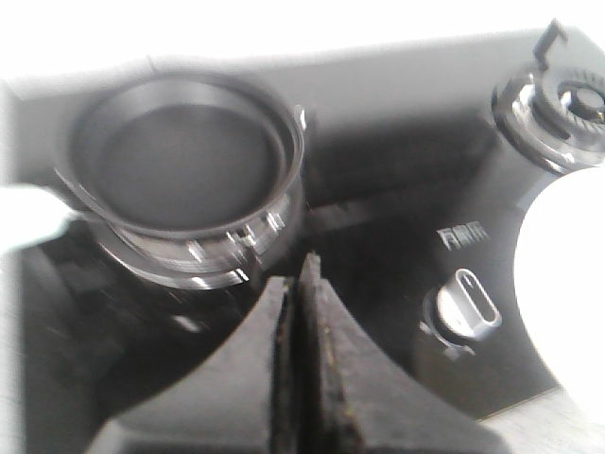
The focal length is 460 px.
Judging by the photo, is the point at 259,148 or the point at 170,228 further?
the point at 259,148

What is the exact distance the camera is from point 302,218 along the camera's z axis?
423 mm

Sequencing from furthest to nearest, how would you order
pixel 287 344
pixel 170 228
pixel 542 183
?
pixel 542 183 > pixel 170 228 > pixel 287 344

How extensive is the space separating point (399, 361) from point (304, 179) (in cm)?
19.1

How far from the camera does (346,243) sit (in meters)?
0.41

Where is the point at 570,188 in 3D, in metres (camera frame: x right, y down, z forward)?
(0.186, -0.012, 0.325)

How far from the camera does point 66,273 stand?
0.37 meters

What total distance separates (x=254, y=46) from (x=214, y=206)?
341mm

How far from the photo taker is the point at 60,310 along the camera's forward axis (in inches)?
13.77

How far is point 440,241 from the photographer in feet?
1.39

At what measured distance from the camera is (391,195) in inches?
17.80

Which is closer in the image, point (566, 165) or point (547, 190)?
point (547, 190)

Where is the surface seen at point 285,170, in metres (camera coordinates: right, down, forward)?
(-0.014, -0.028, 0.364)

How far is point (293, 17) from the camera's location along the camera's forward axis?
630mm

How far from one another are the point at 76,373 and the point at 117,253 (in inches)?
3.54

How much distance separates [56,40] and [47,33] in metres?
0.01

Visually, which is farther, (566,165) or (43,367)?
(566,165)

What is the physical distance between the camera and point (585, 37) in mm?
719

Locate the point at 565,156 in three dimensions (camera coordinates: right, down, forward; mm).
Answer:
(280, -53, 499)

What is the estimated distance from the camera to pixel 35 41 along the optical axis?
53.8cm

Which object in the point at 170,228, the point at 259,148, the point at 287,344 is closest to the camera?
the point at 287,344

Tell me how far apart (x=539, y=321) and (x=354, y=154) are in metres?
0.25

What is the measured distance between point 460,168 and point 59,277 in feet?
1.27
